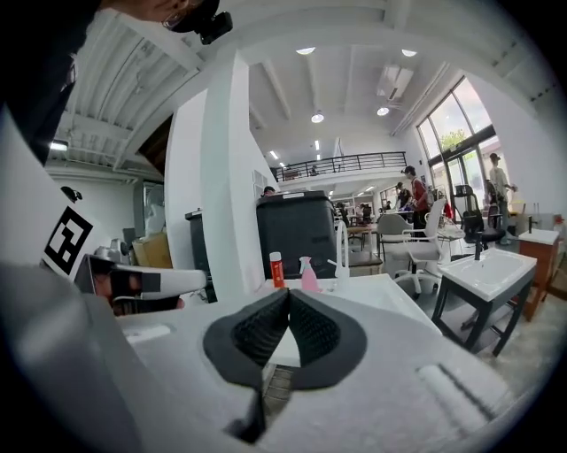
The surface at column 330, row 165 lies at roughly 5.99m from the camera.
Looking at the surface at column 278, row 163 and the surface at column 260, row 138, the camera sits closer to the surface at column 260, row 138.
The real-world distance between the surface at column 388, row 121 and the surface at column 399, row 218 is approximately 6.42m.
